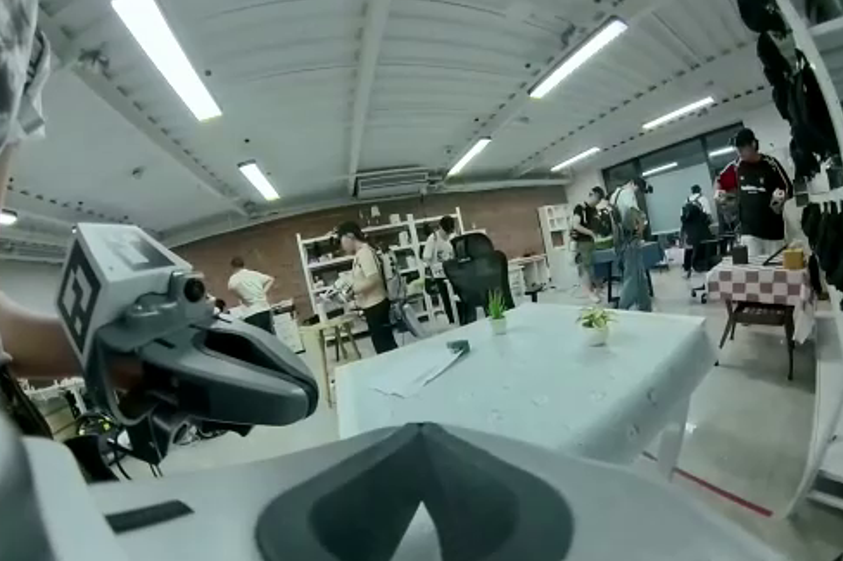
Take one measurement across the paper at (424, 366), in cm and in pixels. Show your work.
Actual span: about 23.6 cm
Endpoints: (372, 387), (460, 353)
Span in pixels = sqrt((460 - 372)^2 + (387 - 353)^2) = 94 px
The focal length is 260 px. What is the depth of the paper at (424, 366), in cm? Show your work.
Depth = focal length * actual span / span in pixels = 260 * 23.6 / 94 = 65.3 cm
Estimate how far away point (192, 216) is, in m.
3.806
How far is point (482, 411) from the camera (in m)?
0.385
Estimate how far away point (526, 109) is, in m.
3.072
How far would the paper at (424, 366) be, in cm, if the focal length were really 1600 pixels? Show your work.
Depth = focal length * actual span / span in pixels = 1600 * 23.6 / 94 = 401.7 cm
